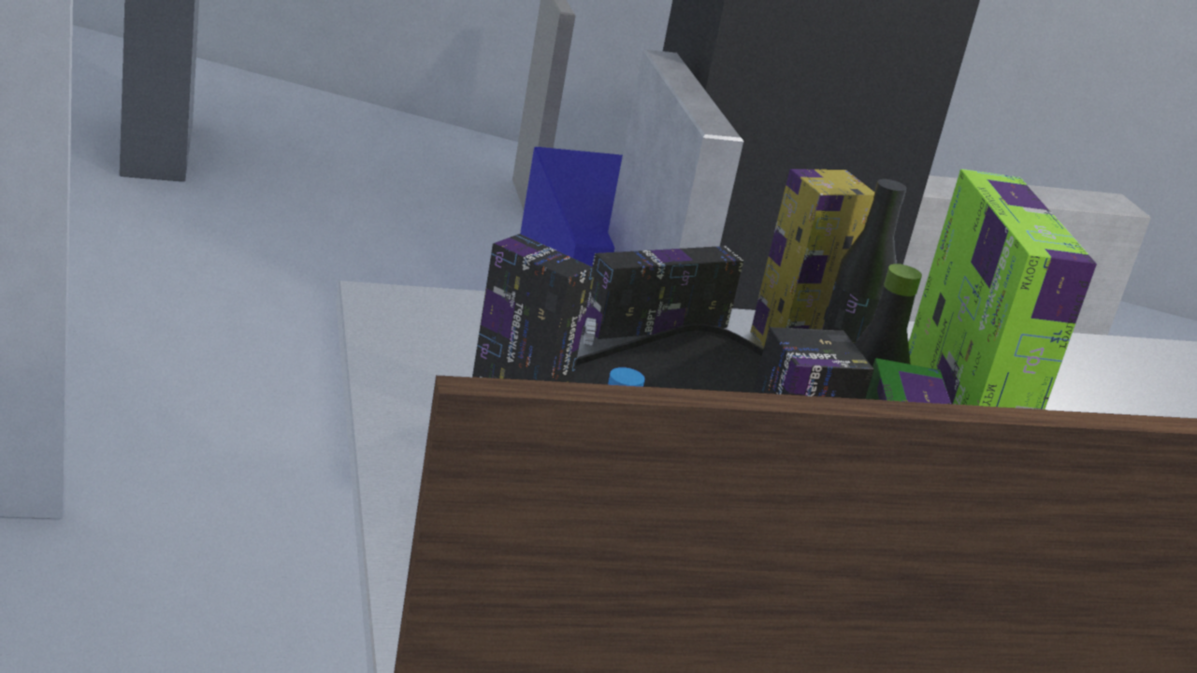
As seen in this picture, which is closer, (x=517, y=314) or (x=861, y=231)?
(x=517, y=314)

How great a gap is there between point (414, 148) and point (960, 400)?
3259 millimetres

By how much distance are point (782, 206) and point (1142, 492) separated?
2.489 feet

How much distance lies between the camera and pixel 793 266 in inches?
63.46

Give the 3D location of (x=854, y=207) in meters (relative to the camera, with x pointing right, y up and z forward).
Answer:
(0.270, 0.136, 1.584)

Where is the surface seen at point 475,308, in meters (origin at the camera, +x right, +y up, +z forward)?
(-0.134, 0.030, 1.636)

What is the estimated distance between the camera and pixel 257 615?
7.990ft

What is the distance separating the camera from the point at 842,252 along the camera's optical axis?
160.8 cm

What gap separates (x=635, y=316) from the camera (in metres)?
1.63

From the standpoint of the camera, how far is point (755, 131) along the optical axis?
289.7cm

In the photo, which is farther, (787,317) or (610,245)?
(610,245)

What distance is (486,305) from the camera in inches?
54.70

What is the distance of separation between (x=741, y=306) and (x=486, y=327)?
1728mm

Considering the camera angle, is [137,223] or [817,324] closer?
[817,324]

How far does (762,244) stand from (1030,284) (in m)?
1.77

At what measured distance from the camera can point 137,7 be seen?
144.96 inches

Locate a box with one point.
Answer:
[809, 248]

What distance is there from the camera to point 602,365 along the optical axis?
156.4cm
